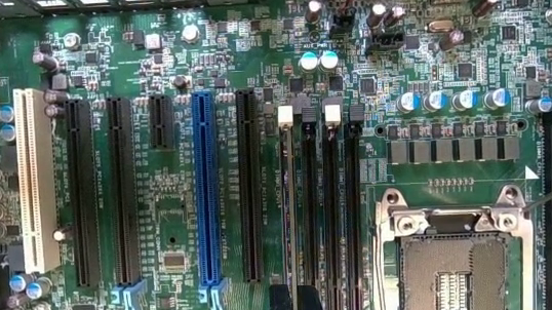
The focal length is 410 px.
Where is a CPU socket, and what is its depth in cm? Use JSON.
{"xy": [464, 280], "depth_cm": 19.3}
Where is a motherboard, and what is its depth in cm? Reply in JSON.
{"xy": [170, 200], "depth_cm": 19.9}
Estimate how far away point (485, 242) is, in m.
0.191
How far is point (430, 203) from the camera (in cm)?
19.3
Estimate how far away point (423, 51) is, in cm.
19.0
